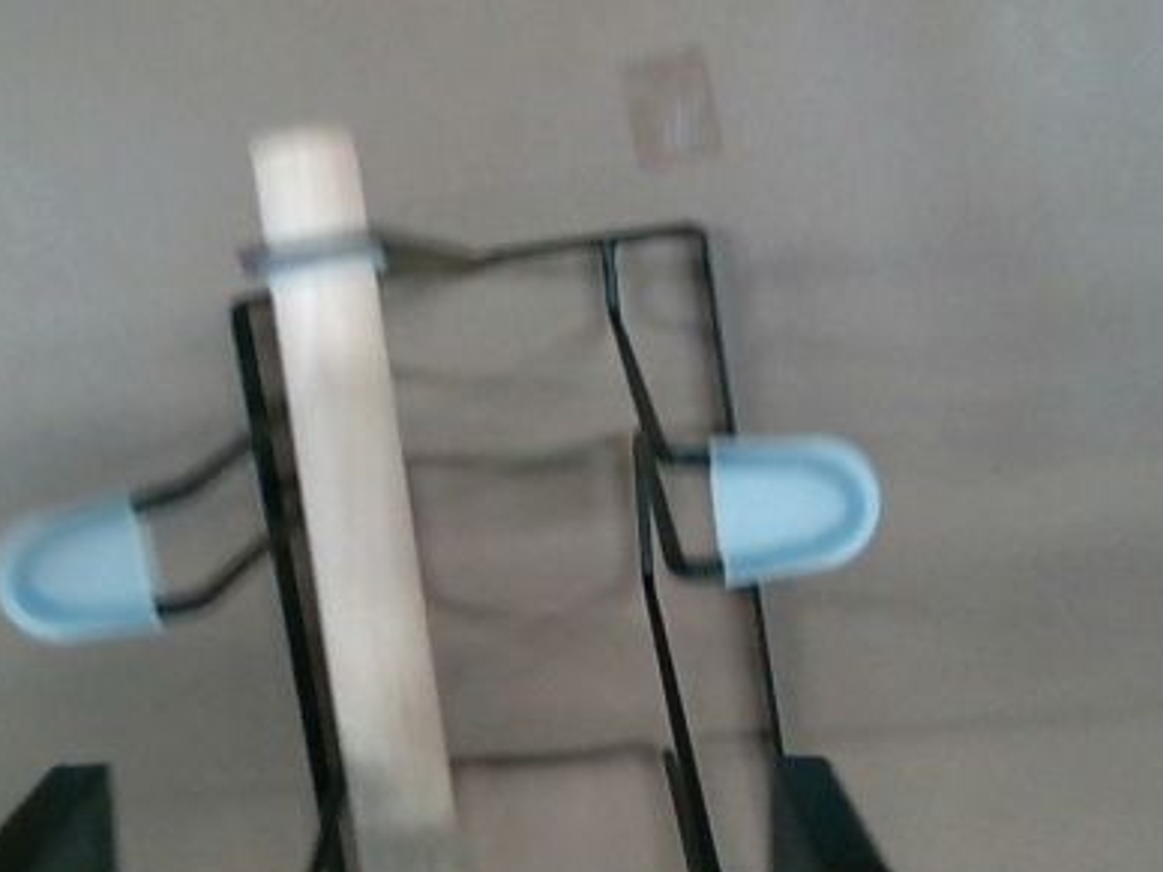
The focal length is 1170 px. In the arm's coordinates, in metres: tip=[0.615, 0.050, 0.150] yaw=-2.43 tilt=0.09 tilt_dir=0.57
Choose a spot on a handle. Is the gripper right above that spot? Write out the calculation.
Handle: at (370, 669)
Where the gripper would land: (463, 735)
Gap right in the image ≈ -0.012 m
Gap up in the image ≈ 0.013 m
Image right, in the arm's axes = (cos(yaw), sin(yaw)) = (cos(-2.43), sin(-2.43)) = (-0.757, -0.653)
Image up, in the arm's axes = (-sin(yaw), cos(yaw)) = (0.653, -0.757)
Move = gap right × image right + gap up × image up = -0.012 × (-0.757, -0.653) + 0.013 × (0.653, -0.757) = (0.018, -0.002) m
Goal = tip + move = (0.615, 0.050) + (0.018, -0.002) = (0.633, 0.048) m
Distance to move = √(0.018² + (-0.002)²) = 0.018 m
Lined up (within 0.02 m)? 0.018 < 0.02, so yes
